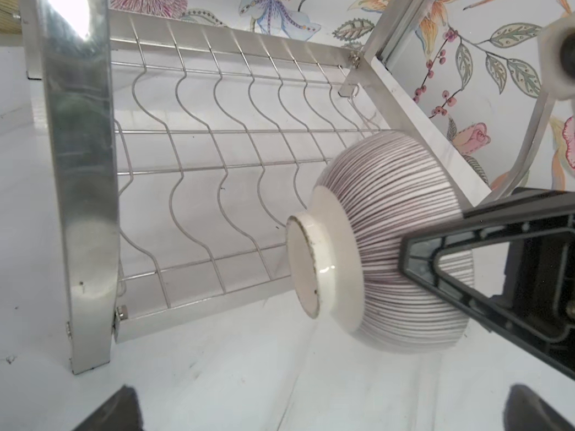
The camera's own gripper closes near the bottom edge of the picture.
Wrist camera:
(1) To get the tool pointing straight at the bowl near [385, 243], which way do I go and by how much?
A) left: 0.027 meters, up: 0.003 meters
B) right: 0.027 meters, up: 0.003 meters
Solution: B) right: 0.027 meters, up: 0.003 meters
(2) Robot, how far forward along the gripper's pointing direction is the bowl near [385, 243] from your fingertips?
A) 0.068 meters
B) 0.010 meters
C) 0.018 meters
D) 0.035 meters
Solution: A) 0.068 meters
